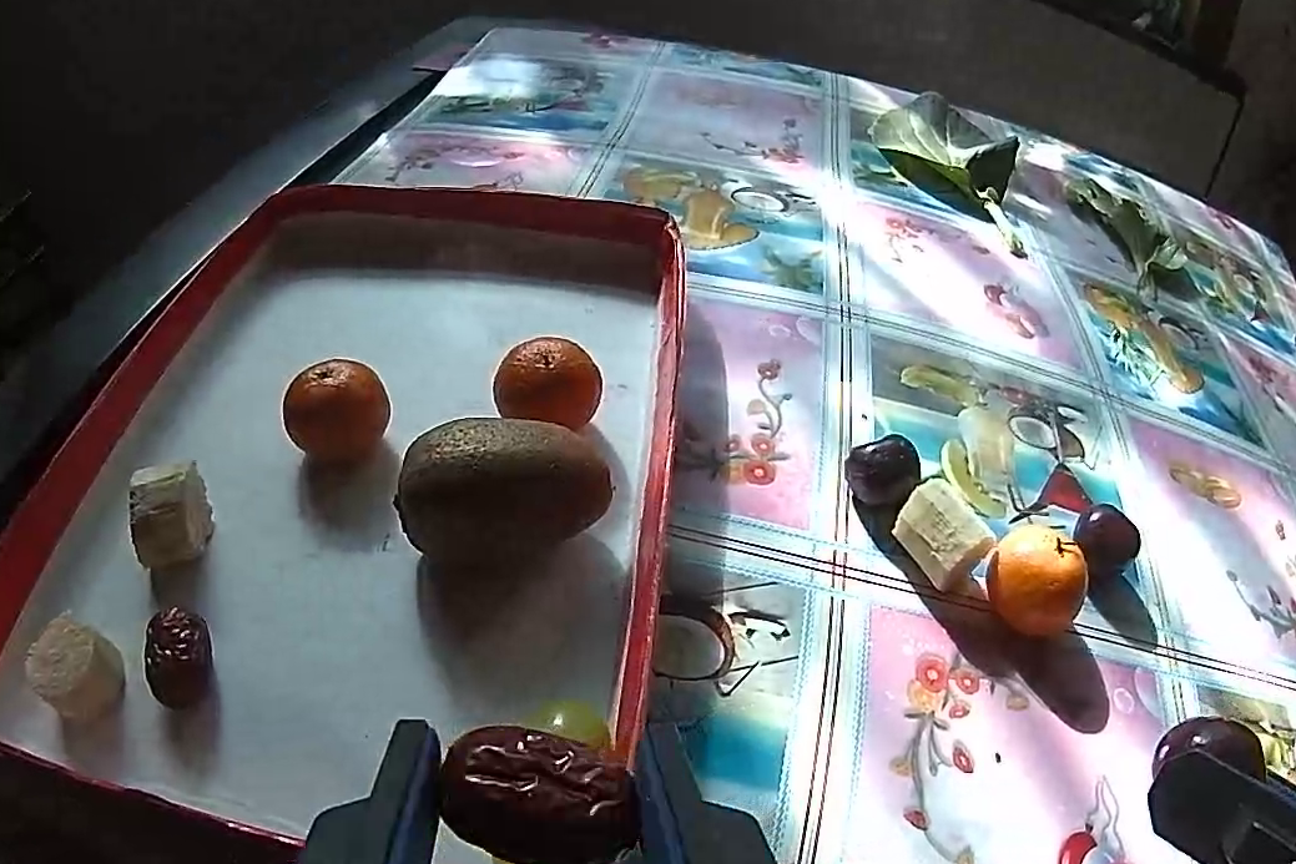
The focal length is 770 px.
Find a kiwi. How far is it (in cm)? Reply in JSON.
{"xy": [485, 488], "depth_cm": 20.4}
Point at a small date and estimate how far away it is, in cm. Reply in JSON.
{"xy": [534, 797], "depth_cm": 11.1}
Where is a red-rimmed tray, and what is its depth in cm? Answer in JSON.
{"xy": [341, 635], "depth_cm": 21.8}
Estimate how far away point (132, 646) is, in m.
0.214
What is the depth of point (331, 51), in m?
1.227
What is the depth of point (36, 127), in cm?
137.4
